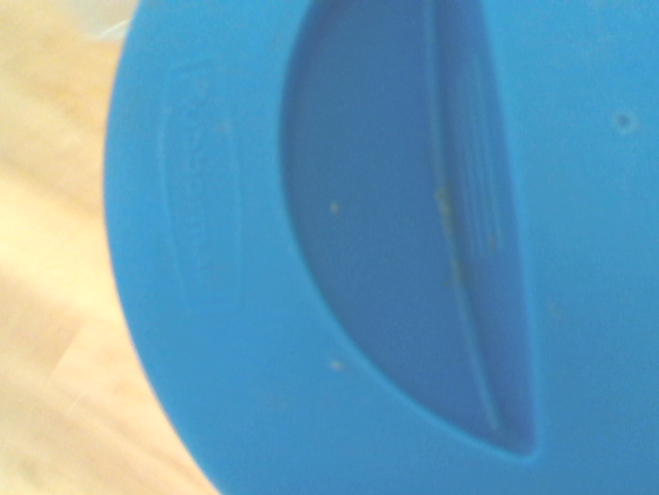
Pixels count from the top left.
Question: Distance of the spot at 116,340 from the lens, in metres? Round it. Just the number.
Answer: 0.40

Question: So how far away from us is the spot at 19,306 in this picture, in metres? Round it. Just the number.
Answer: 0.40

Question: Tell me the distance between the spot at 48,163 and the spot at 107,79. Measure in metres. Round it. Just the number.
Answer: 0.07

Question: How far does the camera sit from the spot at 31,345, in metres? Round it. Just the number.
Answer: 0.40

